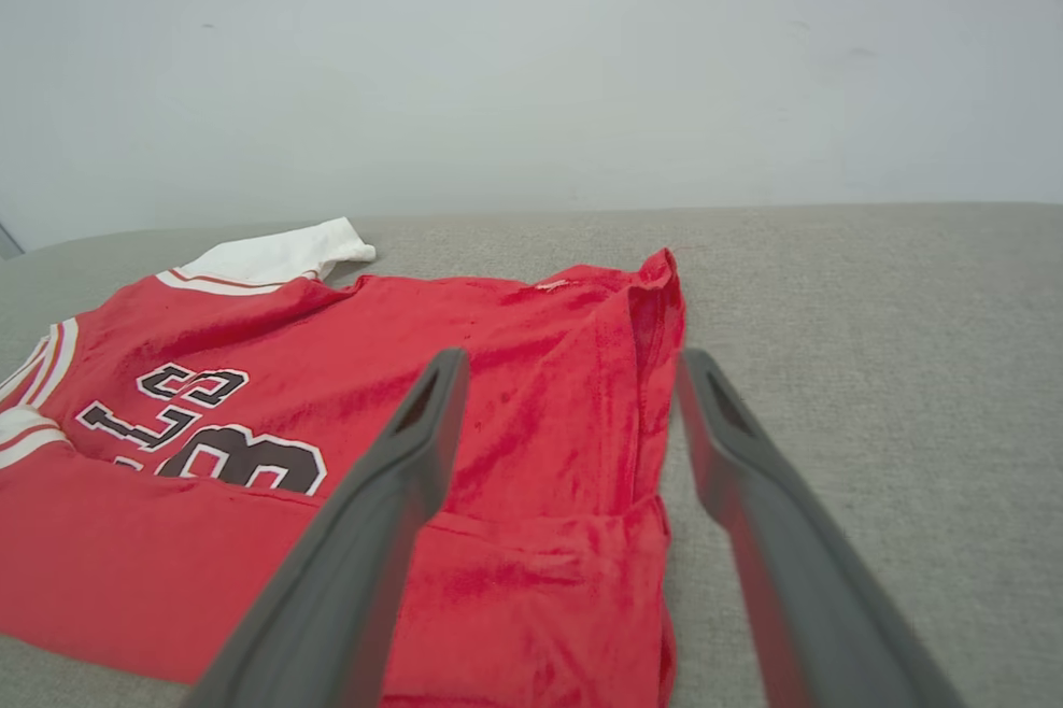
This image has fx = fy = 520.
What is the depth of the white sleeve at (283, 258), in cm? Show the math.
Actual span ≈ 14.8 cm
Endpoints: (166, 284), (363, 242)
Apparent span = sqrt((363 - 166)^2 + (284 - 242)^2) = 201 px
Depth = focal length * actual span / apparent span = 520 * 14.8 / 201 = 38.3 cm
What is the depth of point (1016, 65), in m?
0.437
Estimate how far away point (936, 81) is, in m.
0.458
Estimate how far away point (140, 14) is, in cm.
56.2
